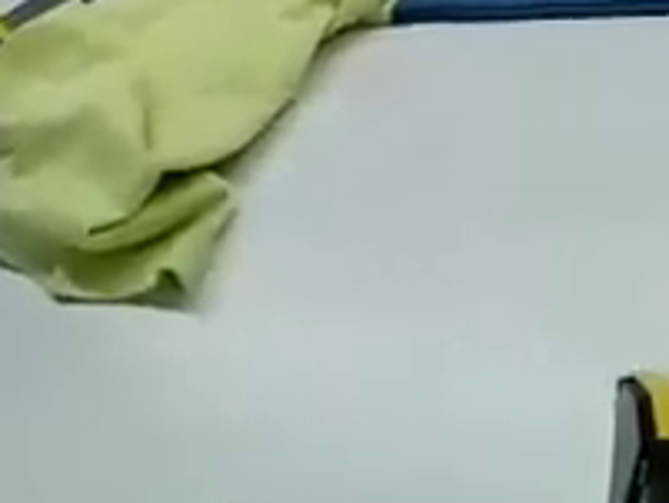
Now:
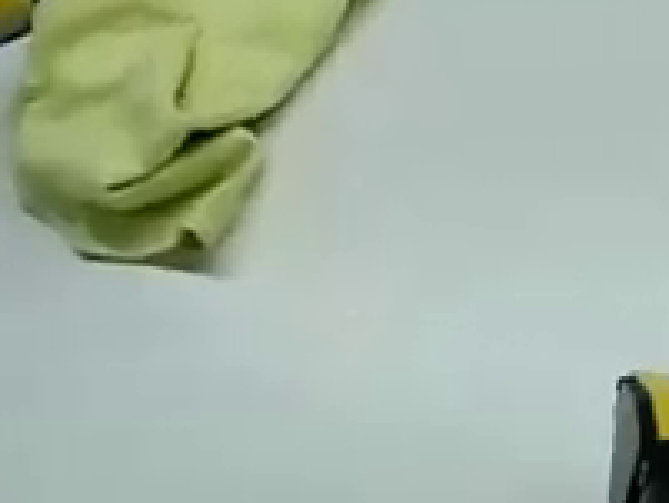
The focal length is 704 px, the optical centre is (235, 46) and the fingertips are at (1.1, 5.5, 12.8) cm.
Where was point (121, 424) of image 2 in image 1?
[97, 449]
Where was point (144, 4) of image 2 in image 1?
[114, 54]
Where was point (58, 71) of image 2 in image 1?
[31, 116]
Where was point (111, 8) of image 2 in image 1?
[81, 57]
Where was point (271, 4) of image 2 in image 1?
[237, 56]
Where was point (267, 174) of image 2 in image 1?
[239, 217]
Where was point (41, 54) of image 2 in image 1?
[14, 99]
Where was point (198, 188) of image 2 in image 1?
[174, 228]
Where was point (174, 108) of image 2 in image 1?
[146, 151]
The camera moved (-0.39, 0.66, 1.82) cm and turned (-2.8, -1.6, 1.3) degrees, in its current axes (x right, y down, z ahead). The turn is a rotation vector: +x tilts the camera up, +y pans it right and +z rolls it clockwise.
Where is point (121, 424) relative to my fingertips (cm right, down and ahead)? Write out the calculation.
In image 1: (97, 449)
Lens distortion: too large to triangulate
Estimated depth ≈ 19.1 cm
Right of the camera ≈ -3.5 cm
Down from the camera ≈ 11.6 cm
From the fingertips = (right, down, depth) − fingertips = (-3.5, 11.6, 19.1) − (1.1, 5.5, 12.8) = (-4.6, 6.1, 6.3) cm
Would the fingertips close on that exact spot? no
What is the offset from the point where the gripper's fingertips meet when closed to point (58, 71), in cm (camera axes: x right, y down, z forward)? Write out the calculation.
In image 1: (31, 116)
Lens distortion: too large to triangulate
Estimated depth ≈ 32.9 cm
Right of the camera ≈ -8.5 cm
Down from the camera ≈ 1.2 cm
From the fingertips = (right, down, depth) − fingertips = (-8.5, 1.2, 32.9) − (1.1, 5.5, 12.8) = (-9.6, -4.3, 20.1) cm
Would the fingertips close on that exact spot? no
